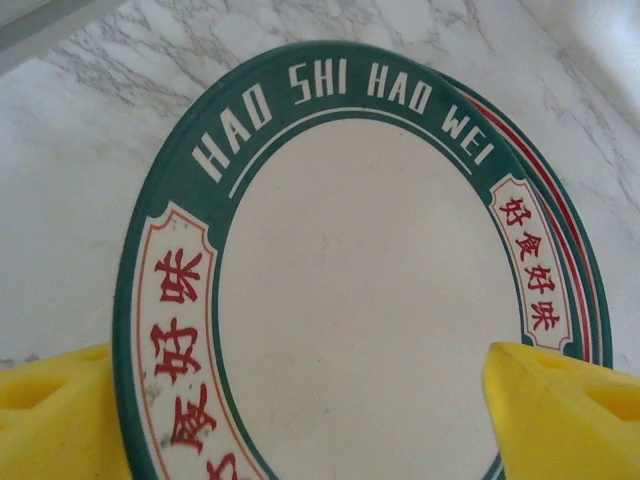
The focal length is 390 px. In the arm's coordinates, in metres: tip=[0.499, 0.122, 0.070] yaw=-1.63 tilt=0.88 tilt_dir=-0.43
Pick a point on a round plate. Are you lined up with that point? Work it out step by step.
Round plate: at (316, 295)
Spot straight below the gripper: (275, 357)
Error right in the picture ≈ 0.016 m
Error up in the picture ≈ 0.023 m
Picture right, in the arm's axes = (cos(yaw), sin(yaw)) = (cos(-1.63), sin(-1.63)) = (-0.059, -0.998)
Picture up, in the arm's axes = (-sin(yaw), cos(yaw)) = (0.998, -0.059)
Move = error right × picture right + error up × picture up = 0.016 × (-0.059, -0.998) + 0.023 × (0.998, -0.059) = (0.022, -0.017) m
Goal = tip + move = (0.499, 0.122) + (0.022, -0.017) = (0.521, 0.105) m
Distance to move = √(0.022² + (-0.017)²) = 0.028 m
Lined up (within 0.02 m)? 0.028 ≥ 0.02, so no
